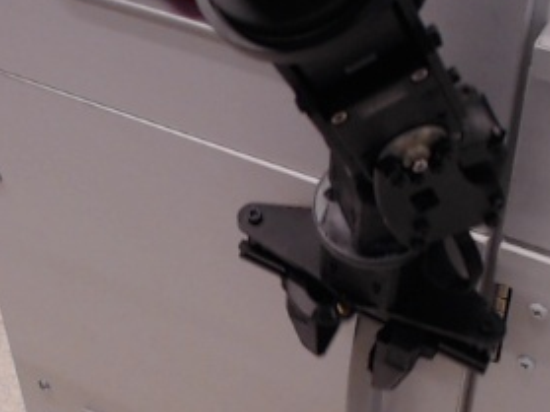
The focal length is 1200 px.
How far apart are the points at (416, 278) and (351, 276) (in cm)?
2.8
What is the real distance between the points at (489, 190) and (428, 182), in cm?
3.1
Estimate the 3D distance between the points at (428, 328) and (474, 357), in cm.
2.4
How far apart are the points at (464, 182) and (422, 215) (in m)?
0.017
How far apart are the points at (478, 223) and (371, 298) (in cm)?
6.2
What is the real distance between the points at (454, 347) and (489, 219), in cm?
7.8
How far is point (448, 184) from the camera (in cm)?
33.4
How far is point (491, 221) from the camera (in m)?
0.365
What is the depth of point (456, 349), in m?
0.428
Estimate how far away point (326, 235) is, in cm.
38.0
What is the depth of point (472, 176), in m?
0.352
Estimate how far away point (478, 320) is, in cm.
41.3
